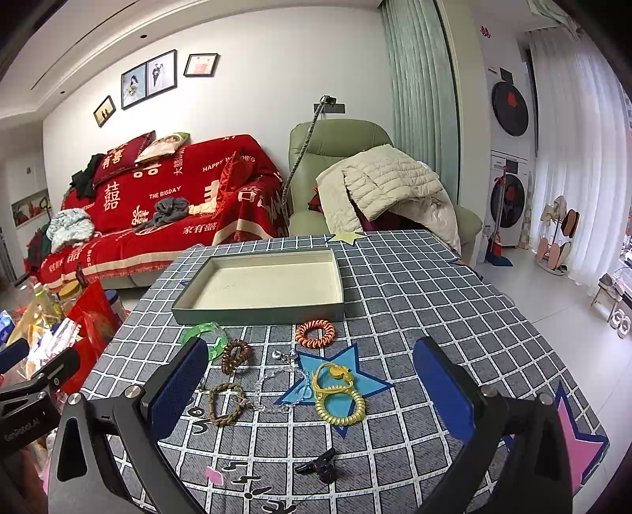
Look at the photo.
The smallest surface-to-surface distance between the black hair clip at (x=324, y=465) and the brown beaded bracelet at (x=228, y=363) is 6.3 in.
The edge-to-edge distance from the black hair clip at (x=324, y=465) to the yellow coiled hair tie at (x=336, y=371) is 1.5 in.
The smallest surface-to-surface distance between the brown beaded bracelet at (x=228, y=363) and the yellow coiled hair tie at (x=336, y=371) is 3.8 in.
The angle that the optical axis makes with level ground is 25°.
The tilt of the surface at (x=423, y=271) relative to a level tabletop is 0°.
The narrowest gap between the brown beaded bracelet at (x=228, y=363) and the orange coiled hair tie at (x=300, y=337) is 2.6 in.
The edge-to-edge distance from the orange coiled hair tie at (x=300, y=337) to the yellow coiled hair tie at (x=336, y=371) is 1.6 in.
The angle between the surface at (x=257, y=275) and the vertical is 89°.
